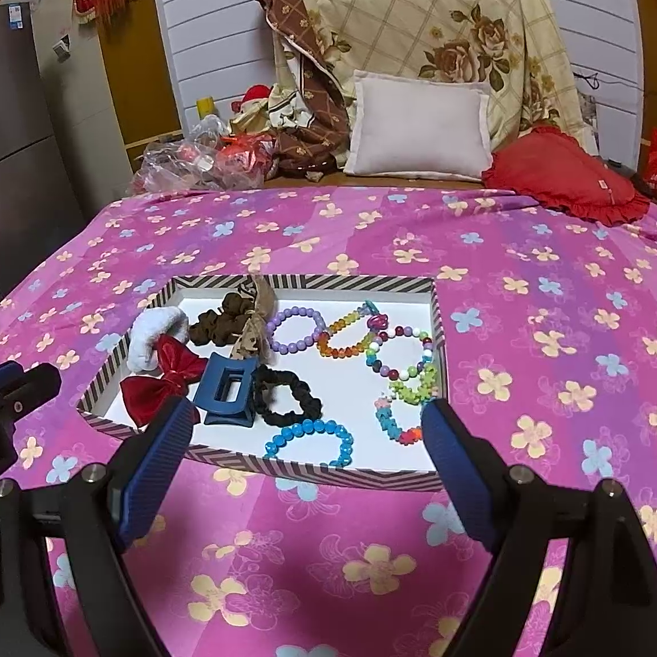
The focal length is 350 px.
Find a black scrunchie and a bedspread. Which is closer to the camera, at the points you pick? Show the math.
Black scrunchie: pixel (264, 377), depth ≈ 30.7 cm
Bedspread: pixel (593, 356), depth ≈ 27.6 cm
Compare the depths: 27.6 < 30.7
Answer: bedspread
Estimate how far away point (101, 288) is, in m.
0.54
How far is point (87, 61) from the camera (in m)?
1.10
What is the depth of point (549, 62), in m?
0.60
